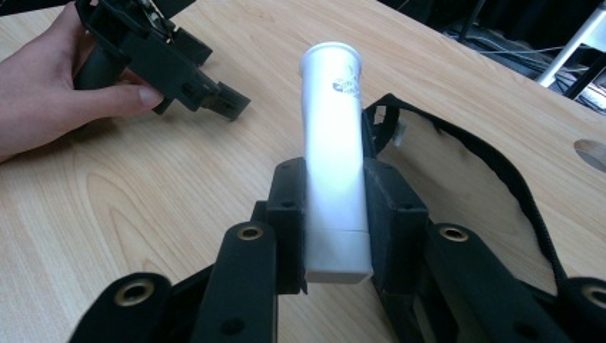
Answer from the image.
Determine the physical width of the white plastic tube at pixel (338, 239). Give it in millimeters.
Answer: Approximately 19 mm.
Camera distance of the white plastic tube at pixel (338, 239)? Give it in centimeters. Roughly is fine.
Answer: Its depth is about 9 cm.
